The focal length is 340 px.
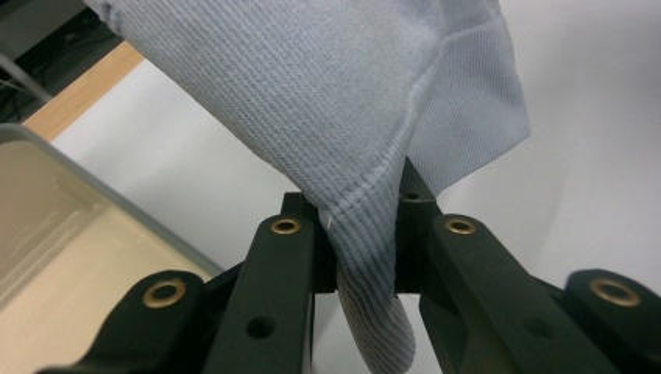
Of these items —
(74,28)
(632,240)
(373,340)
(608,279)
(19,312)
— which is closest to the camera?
(608,279)

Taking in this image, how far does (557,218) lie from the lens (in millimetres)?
212

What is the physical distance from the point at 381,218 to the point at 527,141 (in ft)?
0.700

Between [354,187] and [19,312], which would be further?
[19,312]

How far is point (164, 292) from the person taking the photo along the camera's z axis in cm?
6.2

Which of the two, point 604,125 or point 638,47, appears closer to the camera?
point 604,125

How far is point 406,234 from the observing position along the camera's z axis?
0.086 metres

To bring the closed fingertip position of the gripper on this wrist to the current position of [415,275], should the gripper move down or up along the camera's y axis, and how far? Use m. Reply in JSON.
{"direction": "down", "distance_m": 0.021}

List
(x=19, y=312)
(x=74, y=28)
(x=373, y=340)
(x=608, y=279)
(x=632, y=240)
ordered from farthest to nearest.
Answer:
(x=74, y=28), (x=19, y=312), (x=632, y=240), (x=373, y=340), (x=608, y=279)

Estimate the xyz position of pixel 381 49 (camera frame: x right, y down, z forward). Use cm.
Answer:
(1.4, -3.7, 9.1)

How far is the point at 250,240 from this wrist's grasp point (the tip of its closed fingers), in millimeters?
149

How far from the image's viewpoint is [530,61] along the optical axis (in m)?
0.285

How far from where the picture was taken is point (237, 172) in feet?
0.898

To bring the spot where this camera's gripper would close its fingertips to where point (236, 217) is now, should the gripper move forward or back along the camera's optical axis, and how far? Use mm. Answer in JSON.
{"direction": "forward", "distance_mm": 140}

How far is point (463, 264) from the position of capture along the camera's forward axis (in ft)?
0.209

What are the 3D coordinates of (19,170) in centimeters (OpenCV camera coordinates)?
(-20.3, -1.1, 21.9)

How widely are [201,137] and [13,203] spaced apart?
0.136m

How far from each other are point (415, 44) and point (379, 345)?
9.0 centimetres

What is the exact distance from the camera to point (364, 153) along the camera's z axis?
0.081 metres

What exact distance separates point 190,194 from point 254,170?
0.054 m

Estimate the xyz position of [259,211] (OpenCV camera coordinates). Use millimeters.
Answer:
(-53, 18, 252)

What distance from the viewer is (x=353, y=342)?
0.640ft

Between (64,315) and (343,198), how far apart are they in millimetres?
256

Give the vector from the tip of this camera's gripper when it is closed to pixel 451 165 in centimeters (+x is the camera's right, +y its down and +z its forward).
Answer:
(4.2, -1.1, 3.5)

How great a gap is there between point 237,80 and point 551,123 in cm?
25.8

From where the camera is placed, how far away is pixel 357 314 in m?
0.090

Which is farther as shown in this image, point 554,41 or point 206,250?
point 554,41
